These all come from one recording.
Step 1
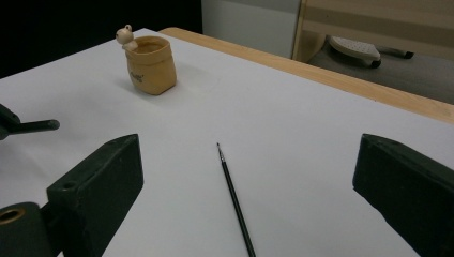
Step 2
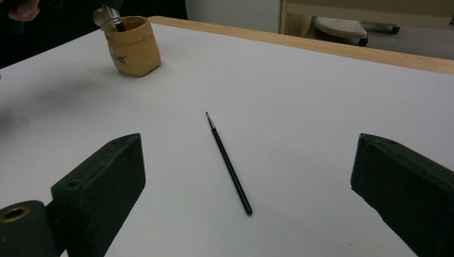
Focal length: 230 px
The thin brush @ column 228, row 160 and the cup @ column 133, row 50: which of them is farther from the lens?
the cup
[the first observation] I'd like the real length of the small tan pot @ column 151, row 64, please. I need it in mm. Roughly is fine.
109 millimetres
